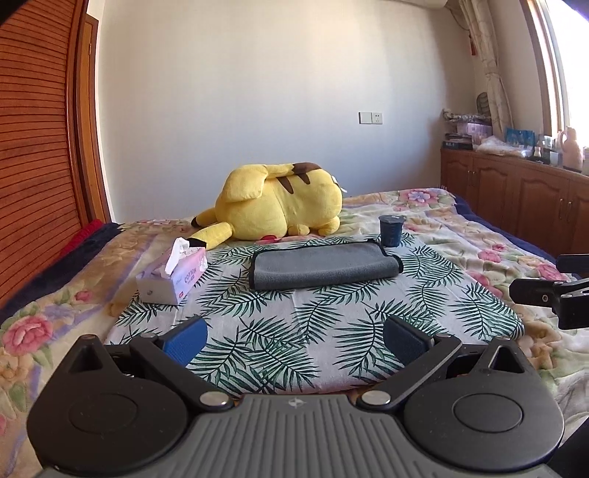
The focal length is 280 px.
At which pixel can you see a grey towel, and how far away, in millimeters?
(324, 264), 541 millimeters

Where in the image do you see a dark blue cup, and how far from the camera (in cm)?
(391, 230), 62.8 cm

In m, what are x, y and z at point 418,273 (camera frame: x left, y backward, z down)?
(-0.244, -0.515, 0.037)

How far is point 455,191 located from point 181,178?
1.91 m

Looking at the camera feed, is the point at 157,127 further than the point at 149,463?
Yes

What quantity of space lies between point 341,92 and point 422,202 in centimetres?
102.7

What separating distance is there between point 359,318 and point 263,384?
0.597 ft

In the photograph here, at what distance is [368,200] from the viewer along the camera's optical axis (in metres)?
1.08

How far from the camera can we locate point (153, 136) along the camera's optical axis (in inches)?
60.10

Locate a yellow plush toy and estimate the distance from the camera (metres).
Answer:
[276,204], 0.777 metres

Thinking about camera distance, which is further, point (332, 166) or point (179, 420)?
point (332, 166)

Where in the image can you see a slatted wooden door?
(33, 166)

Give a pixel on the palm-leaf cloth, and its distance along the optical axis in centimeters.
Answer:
(295,324), 39.4 centimeters

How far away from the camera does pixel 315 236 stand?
81.3 centimetres

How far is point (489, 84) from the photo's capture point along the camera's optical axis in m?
1.25

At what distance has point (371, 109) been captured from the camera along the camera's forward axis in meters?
1.62

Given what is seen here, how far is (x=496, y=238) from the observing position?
690 millimetres

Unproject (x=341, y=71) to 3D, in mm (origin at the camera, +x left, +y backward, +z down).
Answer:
(-295, -1502, -1217)

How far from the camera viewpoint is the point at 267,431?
4.9cm

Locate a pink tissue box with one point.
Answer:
(173, 276)

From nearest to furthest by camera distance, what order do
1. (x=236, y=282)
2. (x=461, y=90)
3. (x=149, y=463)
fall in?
(x=149, y=463) < (x=236, y=282) < (x=461, y=90)

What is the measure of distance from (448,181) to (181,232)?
181.6cm

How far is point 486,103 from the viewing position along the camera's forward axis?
146.2 cm
